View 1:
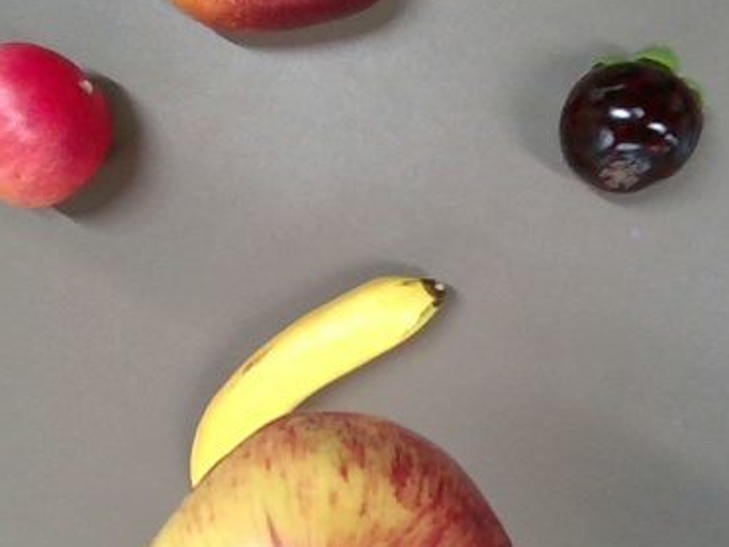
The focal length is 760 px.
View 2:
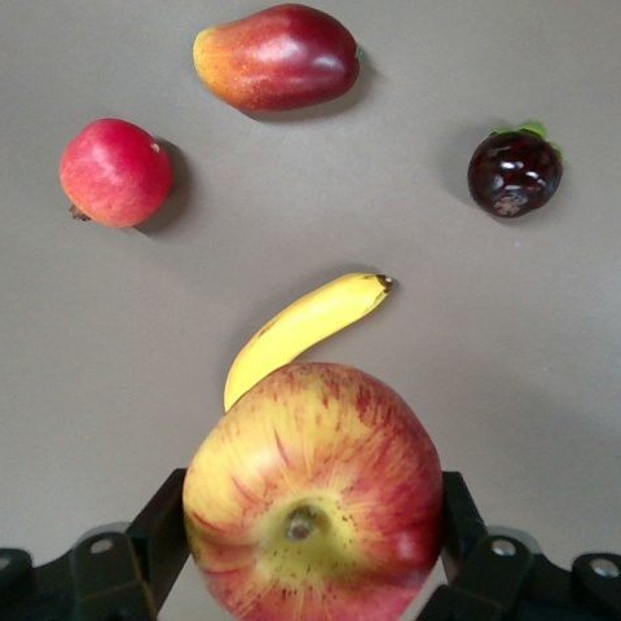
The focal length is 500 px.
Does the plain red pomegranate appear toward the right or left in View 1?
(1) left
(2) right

(1)

